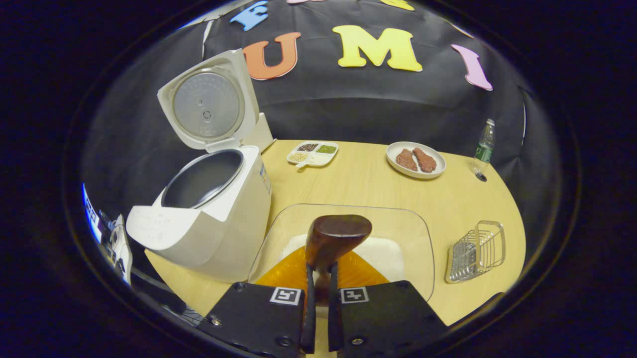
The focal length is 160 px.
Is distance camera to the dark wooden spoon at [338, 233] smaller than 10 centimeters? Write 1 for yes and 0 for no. 1
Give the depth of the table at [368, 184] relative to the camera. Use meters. 0.409 meters
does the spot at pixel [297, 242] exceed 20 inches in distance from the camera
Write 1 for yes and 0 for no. 0
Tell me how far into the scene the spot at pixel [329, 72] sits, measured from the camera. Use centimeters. 53.9 centimeters
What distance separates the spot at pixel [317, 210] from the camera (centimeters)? 35.5 centimeters
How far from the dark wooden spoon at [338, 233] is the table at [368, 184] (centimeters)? 35.7 centimeters
